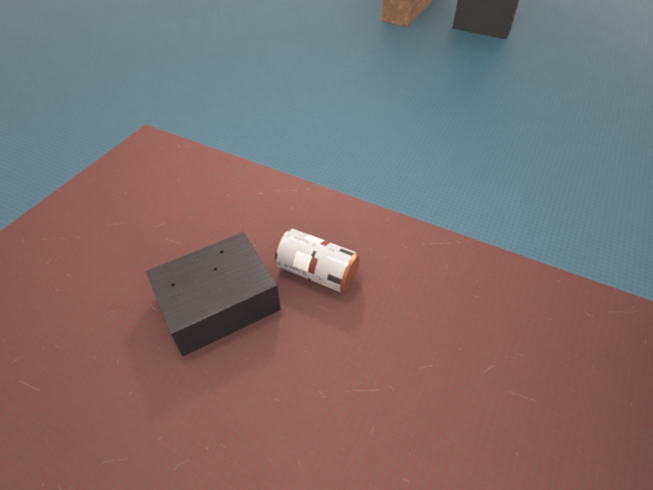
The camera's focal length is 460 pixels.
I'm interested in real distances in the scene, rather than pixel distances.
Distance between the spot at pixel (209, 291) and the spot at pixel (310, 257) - 15.6 cm
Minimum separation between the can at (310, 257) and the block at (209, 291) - 2.5 cm
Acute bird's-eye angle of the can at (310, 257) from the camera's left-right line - 27°
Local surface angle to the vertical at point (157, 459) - 90°
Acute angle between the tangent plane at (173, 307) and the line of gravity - 90°
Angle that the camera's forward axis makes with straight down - 41°
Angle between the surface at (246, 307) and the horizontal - 90°
